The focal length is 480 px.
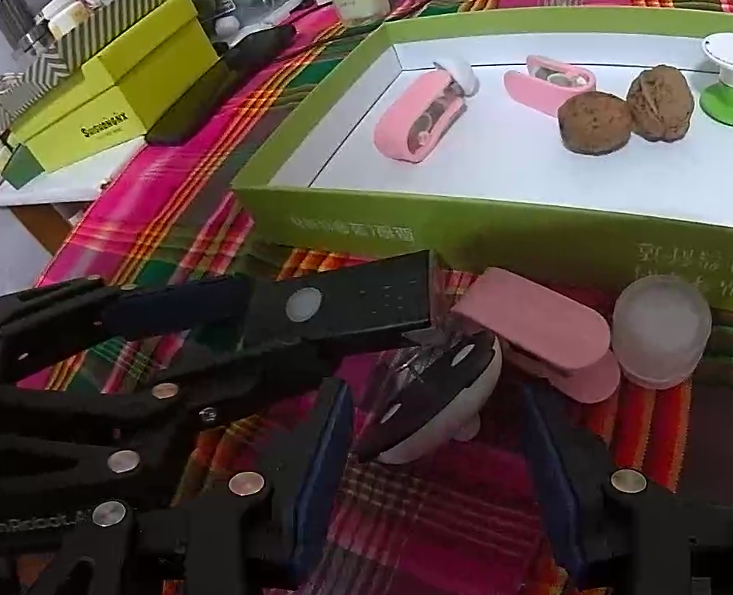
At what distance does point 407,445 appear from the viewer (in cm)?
10.9

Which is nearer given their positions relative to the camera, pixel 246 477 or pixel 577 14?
pixel 246 477

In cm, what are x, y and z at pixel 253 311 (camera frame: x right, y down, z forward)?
(-3.8, 0.5, 15.8)

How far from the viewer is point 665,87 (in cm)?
14.0

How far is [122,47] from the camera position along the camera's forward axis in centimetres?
36.6

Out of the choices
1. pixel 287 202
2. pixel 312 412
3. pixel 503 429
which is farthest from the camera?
pixel 287 202

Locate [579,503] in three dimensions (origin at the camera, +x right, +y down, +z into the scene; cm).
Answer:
(3.5, 3.6, 7.0)

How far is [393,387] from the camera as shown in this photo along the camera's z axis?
0.15 meters

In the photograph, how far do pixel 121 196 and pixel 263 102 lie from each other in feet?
0.44

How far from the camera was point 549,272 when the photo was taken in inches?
5.39

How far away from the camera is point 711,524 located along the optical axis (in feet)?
0.19

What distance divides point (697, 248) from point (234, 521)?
4.75 inches

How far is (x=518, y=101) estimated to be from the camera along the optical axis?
8.11 inches

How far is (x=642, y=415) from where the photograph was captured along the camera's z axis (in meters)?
0.11

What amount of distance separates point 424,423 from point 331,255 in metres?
0.10

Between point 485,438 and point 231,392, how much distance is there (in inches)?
2.75

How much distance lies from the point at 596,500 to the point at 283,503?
0.177 ft

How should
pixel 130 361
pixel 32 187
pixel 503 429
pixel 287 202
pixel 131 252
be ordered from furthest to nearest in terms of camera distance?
pixel 32 187
pixel 131 252
pixel 130 361
pixel 287 202
pixel 503 429

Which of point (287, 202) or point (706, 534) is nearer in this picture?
point (706, 534)

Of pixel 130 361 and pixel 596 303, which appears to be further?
pixel 130 361

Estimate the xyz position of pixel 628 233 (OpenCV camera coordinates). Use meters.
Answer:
(0.067, -0.016, 0.109)

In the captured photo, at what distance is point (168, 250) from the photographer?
254mm

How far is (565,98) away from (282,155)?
0.416ft
